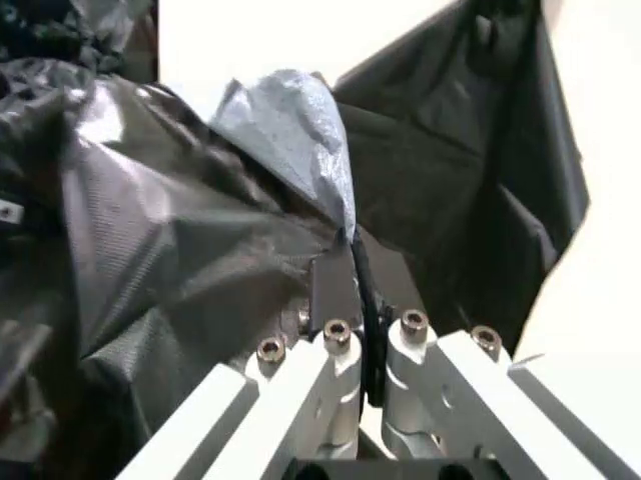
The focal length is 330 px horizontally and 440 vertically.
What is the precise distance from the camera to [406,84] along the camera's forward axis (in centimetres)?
35.0

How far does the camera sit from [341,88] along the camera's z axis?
0.371m

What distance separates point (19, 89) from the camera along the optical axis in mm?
560

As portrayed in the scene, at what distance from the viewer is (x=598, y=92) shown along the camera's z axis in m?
0.287

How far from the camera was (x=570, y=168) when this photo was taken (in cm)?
27.5

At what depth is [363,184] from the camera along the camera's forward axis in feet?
1.321

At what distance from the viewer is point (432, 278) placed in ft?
1.309

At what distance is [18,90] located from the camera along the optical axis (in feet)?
1.804

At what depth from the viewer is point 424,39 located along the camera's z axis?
33.6cm
